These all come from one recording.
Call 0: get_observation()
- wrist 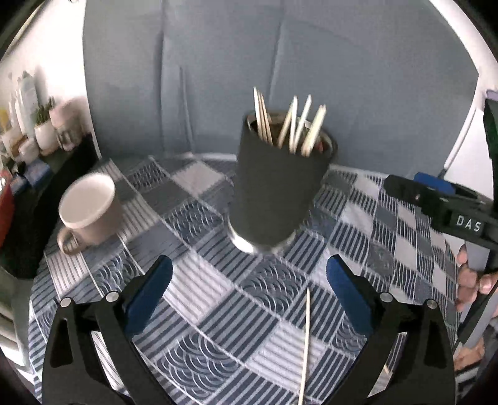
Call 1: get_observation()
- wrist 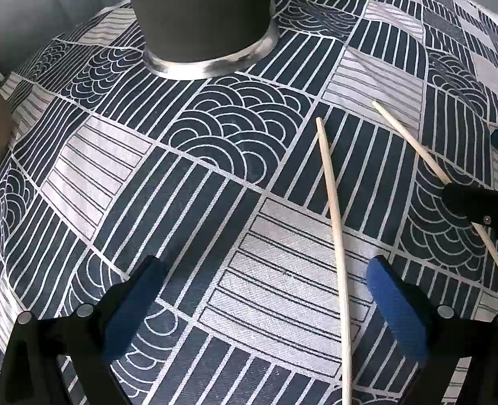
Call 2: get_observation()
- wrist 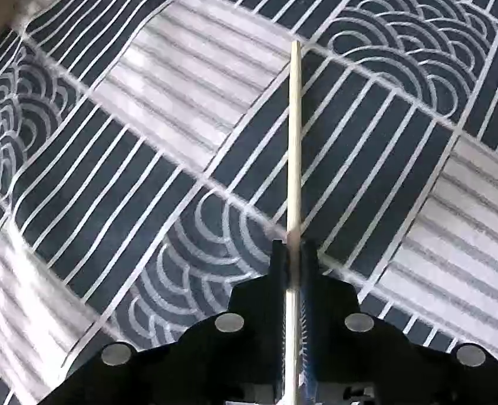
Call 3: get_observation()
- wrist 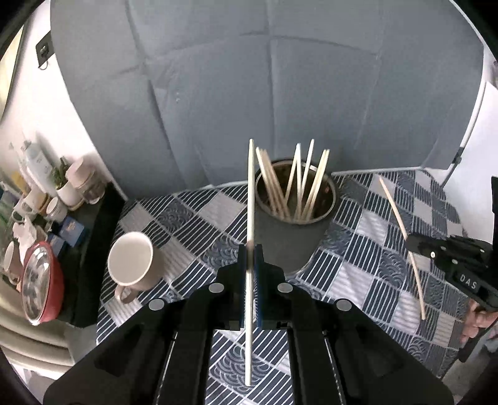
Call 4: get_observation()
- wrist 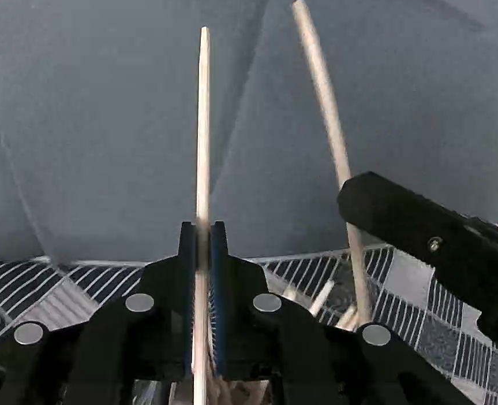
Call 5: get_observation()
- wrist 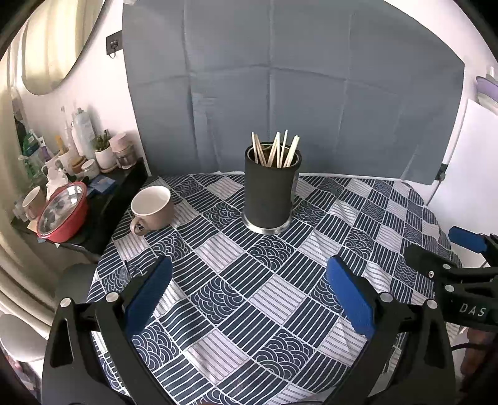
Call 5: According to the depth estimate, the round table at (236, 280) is 33.2 centimetres from the camera.
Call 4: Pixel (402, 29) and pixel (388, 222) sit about 16.0 centimetres from each other.
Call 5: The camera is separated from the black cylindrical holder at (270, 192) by 35.0 centimetres.
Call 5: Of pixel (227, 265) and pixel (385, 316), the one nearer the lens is pixel (385, 316).
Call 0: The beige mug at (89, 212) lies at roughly 21.8 centimetres from the camera.
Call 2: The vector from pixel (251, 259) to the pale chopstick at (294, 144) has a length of 4.7 centimetres.
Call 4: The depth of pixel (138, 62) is 18.1 centimetres.
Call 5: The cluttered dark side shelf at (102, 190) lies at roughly 40.2 centimetres from the camera.
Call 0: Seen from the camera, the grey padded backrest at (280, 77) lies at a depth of 28.9 centimetres.
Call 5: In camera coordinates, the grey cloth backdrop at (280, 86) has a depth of 40.5 centimetres.
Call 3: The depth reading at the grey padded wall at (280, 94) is 28.4 centimetres.
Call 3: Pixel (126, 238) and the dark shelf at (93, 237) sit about 10.8 centimetres from each other.
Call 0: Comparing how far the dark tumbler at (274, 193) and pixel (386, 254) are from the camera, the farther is pixel (386, 254).
